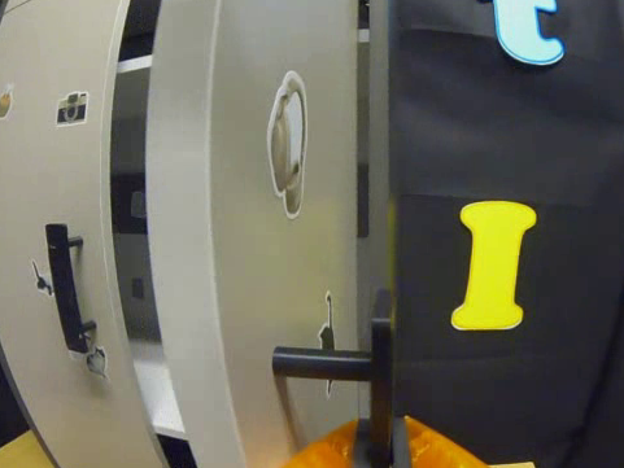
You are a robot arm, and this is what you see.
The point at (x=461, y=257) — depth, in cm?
Roughly 46.7 centimeters from the viewpoint.
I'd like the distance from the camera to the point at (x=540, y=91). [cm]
About 45.9 centimeters.
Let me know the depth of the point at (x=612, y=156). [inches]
About 19.7 inches from the camera.
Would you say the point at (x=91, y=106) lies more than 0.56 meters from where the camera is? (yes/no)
No.
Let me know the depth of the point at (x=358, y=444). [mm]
It's roughly 109 millimeters from the lens.
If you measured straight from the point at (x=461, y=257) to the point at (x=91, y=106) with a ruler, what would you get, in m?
0.417 meters or so.
